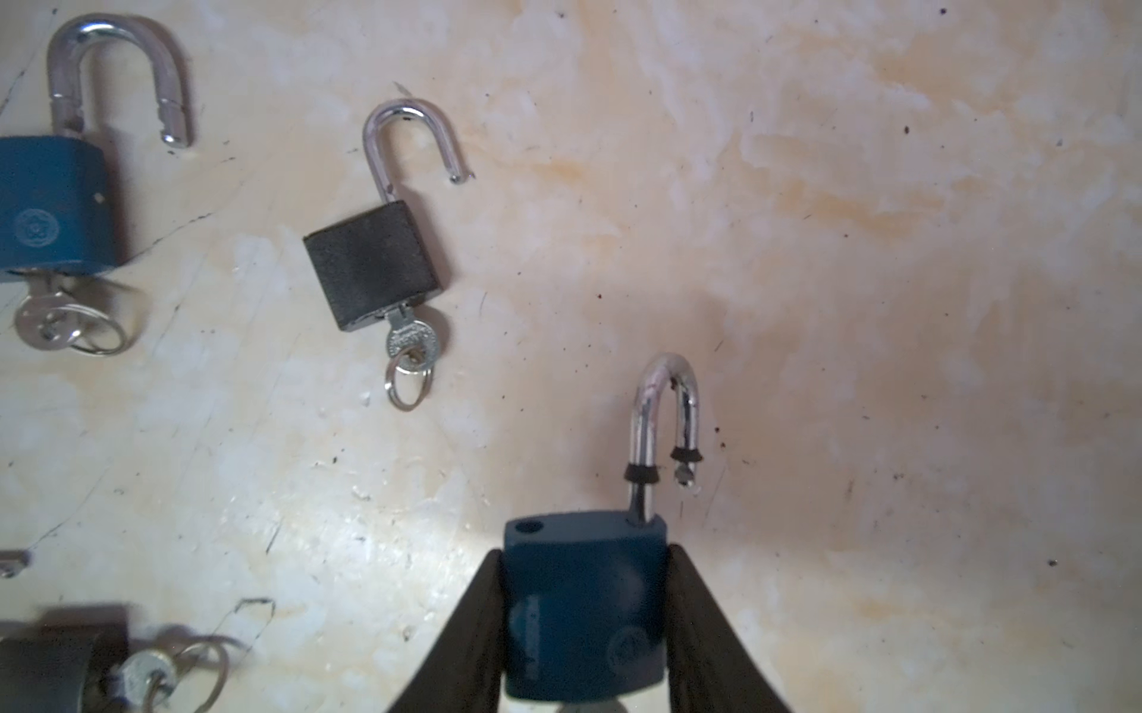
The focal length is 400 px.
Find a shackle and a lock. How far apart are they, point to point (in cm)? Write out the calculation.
Shackle: at (644, 429), depth ≈ 9.5 cm
Lock: at (370, 261), depth ≈ 11.9 cm
Gap in the image plane ≈ 8.8 cm
Depth gap = 11.9 - 9.5 = 2.4 cm
Straight-line distance = √(gap in the image plane² + depth gap²) = √(8.8² + 2.4²) = 9.1 cm
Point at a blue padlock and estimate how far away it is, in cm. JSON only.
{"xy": [616, 595], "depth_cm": 8.1}
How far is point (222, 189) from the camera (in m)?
0.127
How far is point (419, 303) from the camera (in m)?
0.130
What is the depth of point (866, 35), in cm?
14.0
